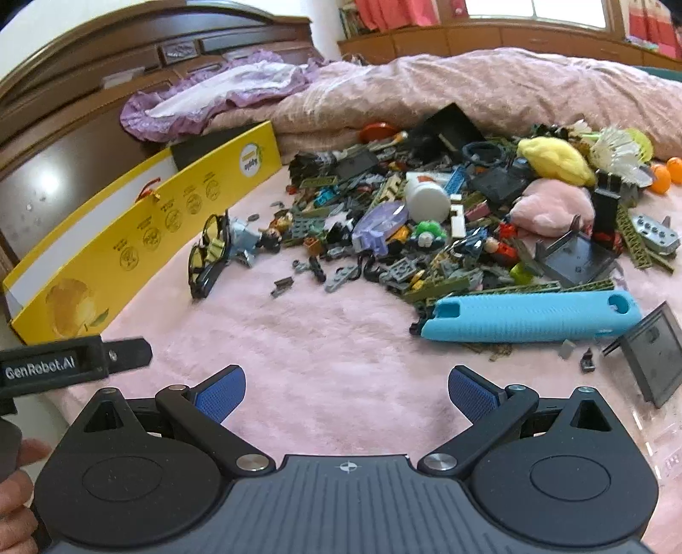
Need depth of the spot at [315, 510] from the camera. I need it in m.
0.044 m
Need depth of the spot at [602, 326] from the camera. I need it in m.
0.145 m
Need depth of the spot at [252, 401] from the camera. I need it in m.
0.185 m
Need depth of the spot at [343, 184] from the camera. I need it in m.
0.393 m
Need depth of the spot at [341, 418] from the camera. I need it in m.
0.166 m
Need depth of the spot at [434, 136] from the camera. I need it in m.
0.391 m
